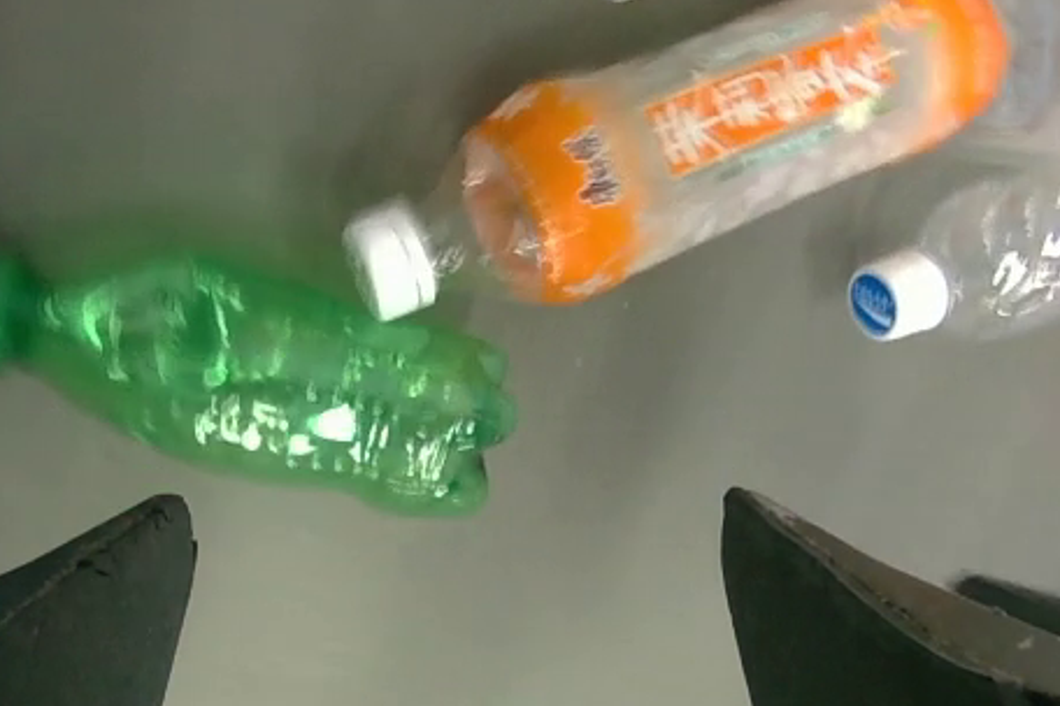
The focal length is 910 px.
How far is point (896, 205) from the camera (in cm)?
37.0
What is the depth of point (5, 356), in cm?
24.6
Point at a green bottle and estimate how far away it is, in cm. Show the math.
Pixel: (235, 370)
Opposite edges: (195, 461), (250, 271)
Apparent span = sqrt((250 - 195)**2 + (461 - 271)**2) = 198 px
True span ~ 5.6 cm
Distance = focal length * true span / apparent span = 910 * 5.6 / 198 = 25.7 cm
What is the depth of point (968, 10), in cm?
27.6
